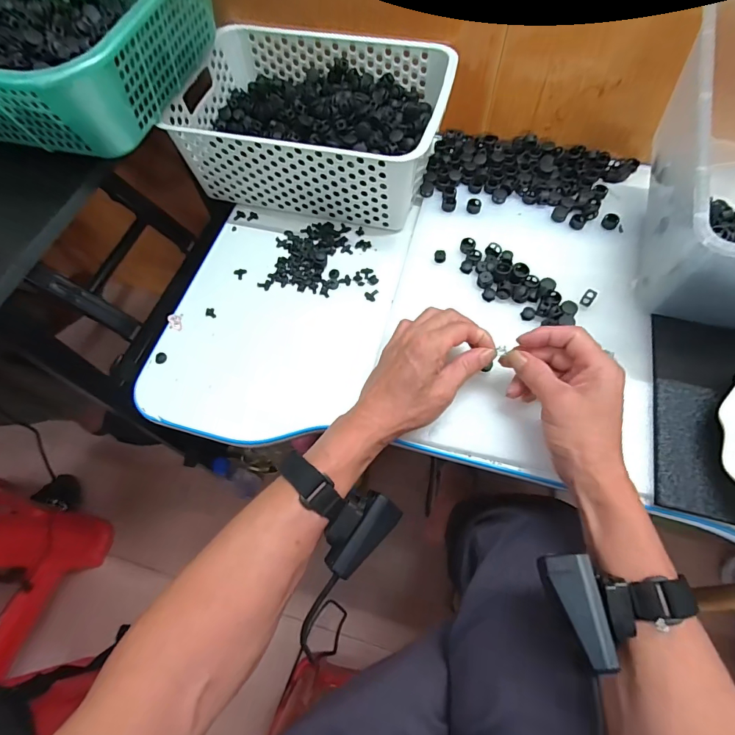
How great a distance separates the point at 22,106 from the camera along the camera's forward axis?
38.3 centimetres

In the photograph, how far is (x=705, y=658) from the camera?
10.39 inches

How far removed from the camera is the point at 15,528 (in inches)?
32.70

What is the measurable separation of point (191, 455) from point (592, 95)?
0.813 meters

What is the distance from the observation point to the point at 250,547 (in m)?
0.309

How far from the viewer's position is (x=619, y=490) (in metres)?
0.313

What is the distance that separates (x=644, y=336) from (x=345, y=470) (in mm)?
333

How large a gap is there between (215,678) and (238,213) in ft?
1.607

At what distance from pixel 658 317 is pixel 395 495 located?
778 millimetres

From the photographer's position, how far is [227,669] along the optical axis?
0.287 m

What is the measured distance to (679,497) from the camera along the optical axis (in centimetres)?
35.8

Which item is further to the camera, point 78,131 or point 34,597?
point 34,597

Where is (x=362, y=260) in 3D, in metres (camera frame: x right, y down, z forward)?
(-0.006, -0.127, 0.505)

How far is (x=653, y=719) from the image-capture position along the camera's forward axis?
264mm

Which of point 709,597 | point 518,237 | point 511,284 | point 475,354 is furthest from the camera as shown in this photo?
point 709,597

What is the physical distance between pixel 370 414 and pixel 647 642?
242 millimetres

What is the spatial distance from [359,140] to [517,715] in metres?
0.557

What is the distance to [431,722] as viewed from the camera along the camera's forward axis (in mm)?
373

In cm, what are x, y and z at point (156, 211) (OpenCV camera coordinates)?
(-30.5, -22.7, 61.9)

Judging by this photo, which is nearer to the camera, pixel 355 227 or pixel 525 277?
pixel 525 277

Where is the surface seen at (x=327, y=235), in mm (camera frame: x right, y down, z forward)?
(-49, -162, 524)

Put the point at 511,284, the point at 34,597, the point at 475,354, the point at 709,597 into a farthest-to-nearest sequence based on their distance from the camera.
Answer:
the point at 34,597, the point at 709,597, the point at 511,284, the point at 475,354

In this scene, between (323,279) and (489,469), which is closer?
(489,469)
